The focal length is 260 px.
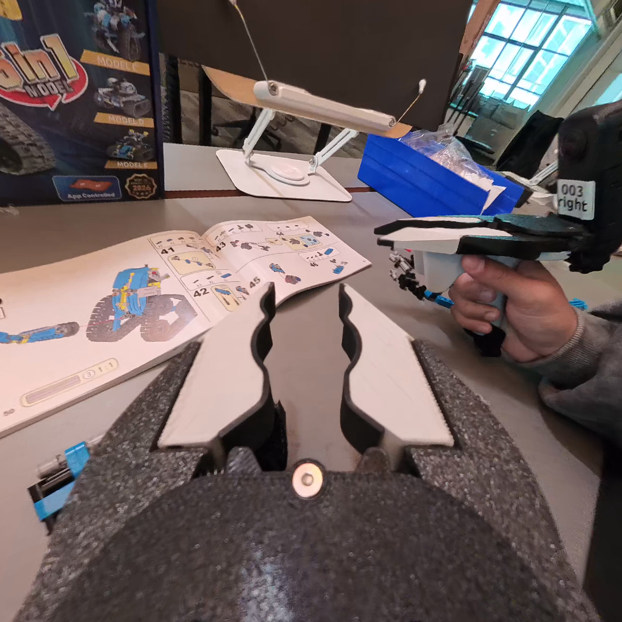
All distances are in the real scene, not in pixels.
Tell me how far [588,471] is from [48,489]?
390mm

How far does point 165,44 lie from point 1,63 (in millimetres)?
131

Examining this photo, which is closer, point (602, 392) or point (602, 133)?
point (602, 133)

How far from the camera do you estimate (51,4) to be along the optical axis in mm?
176

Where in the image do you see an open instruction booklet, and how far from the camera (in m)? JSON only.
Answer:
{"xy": [188, 286], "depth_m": 0.224}

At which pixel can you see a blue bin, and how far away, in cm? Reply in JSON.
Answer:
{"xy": [434, 178], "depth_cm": 47.4}

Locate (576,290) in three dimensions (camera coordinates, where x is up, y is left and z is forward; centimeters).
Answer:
(4.2, -53.3, 52.3)

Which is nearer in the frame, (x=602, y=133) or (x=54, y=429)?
(x=54, y=429)

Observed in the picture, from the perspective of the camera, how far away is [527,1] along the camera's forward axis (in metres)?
4.28

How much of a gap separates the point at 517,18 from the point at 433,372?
7.45 m

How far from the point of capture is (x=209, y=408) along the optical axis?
0.07 metres

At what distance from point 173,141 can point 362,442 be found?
6.752 ft

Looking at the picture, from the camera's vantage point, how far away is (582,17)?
421.7 cm

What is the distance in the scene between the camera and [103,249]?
9.18 inches

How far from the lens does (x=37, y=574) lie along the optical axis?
11.3cm

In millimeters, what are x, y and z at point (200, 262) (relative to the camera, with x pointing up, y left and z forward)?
(46, 105, 247)

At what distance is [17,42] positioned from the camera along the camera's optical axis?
0.591ft

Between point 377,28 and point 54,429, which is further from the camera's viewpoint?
point 377,28

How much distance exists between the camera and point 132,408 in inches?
2.72
